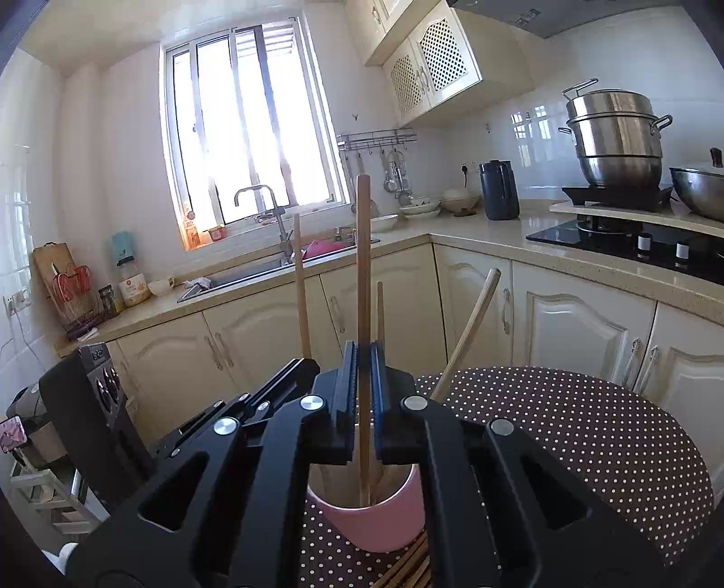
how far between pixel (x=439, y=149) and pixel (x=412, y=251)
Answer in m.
It's about 0.87 meters.
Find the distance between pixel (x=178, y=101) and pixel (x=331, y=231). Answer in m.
The distance is about 1.23 meters.
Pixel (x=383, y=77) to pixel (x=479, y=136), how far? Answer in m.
About 0.64 meters.
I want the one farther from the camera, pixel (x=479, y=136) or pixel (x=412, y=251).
The farther one is pixel (x=479, y=136).
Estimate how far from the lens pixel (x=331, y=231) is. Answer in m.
Its depth is about 1.38 meters.
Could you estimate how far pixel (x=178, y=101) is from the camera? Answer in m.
1.09 meters, roughly.
